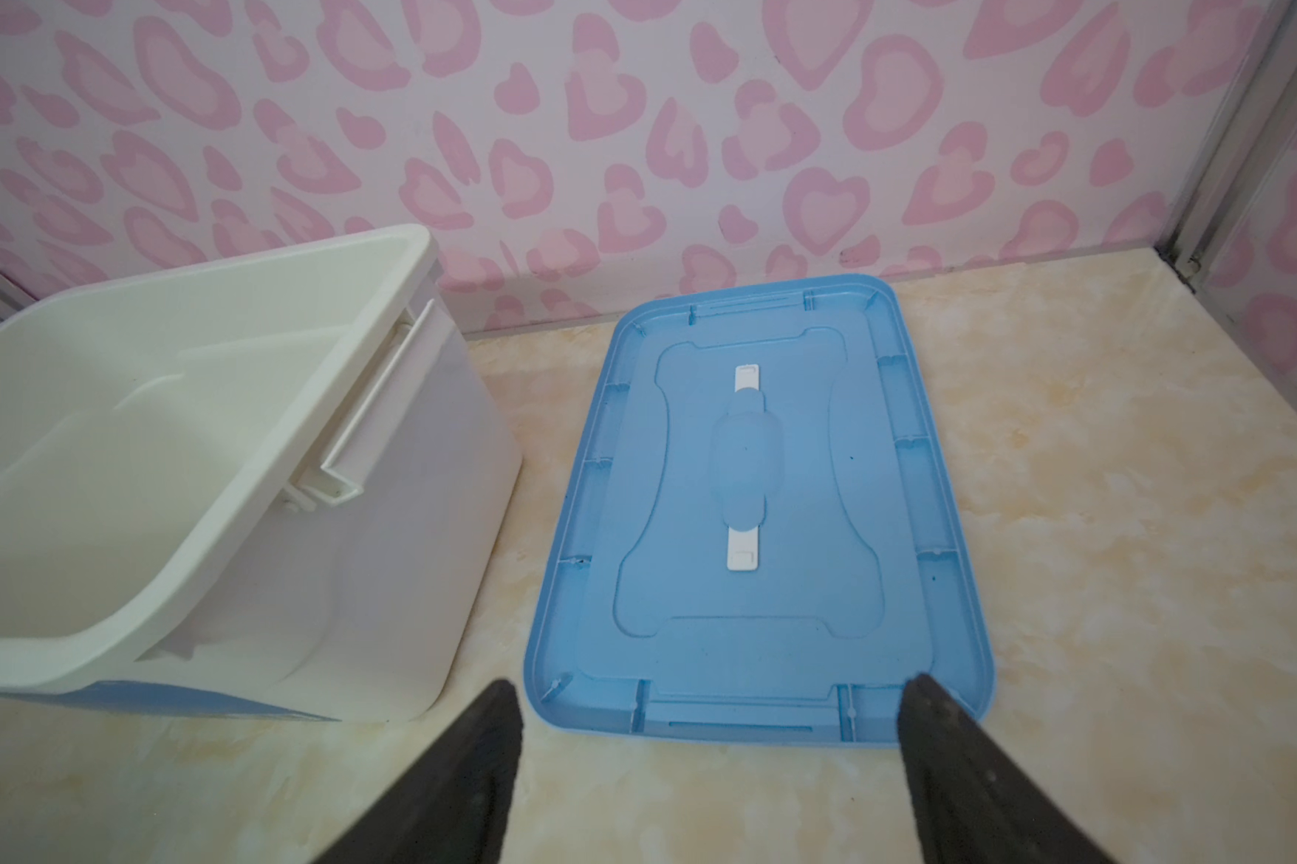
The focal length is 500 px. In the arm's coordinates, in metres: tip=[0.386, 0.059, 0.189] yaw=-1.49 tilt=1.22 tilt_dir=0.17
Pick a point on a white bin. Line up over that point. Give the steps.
White bin: pixel (263, 459)
Where the gripper would land: (787, 823)
Error right in the picture ~ -0.163 m
Error up in the picture ~ 0.086 m
Picture right, in the arm's axes = (cos(yaw), sin(yaw)) = (cos(-1.49), sin(-1.49)) = (0.081, -0.997)
Picture up, in the arm's axes = (-sin(yaw), cos(yaw)) = (0.997, 0.081)
Move = error right * picture right + error up * picture up = -0.163 * (0.081, -0.997) + 0.086 * (0.997, 0.081) = (0.073, 0.169) m
New position = tip + move = (0.386, 0.059) + (0.073, 0.169) = (0.459, 0.228) m
Length of the move = sqrt(0.073**2 + 0.169**2) = 0.184 m
Already lined up (within 0.02 m)? 0.184 >= 0.02, so no
